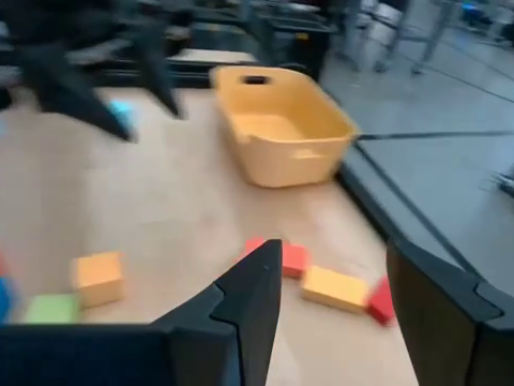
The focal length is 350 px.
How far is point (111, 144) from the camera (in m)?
0.44
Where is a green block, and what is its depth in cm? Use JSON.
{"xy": [54, 309], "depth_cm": 25.3}
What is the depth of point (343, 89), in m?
3.03
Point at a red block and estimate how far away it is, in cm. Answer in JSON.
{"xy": [379, 307], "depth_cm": 32.1}
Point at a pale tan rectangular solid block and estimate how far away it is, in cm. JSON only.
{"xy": [99, 280], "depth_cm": 26.5}
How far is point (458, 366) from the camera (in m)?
0.07
